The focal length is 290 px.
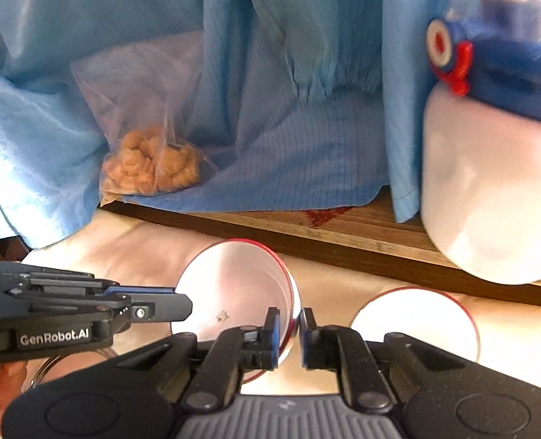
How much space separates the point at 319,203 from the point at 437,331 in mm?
131

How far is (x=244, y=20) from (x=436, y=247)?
0.800 ft

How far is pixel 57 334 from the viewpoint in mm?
90

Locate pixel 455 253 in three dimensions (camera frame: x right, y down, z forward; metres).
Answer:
(0.107, 0.018, 0.145)

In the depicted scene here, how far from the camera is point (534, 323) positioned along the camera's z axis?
0.449ft

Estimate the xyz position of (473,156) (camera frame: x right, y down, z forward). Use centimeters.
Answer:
(9.1, -3.1, 10.9)

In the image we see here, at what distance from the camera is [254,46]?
23.8 cm

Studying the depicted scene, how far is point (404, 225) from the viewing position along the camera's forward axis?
18.8cm

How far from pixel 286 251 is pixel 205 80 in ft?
0.620

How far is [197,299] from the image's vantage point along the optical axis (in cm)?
17.6

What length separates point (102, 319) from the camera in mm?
109

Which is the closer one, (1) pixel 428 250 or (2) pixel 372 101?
(1) pixel 428 250

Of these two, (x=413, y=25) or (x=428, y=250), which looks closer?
(x=413, y=25)

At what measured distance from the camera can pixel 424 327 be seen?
0.554 ft

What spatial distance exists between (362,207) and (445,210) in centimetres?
7.8

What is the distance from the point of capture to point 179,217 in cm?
35.3

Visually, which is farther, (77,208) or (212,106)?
(77,208)

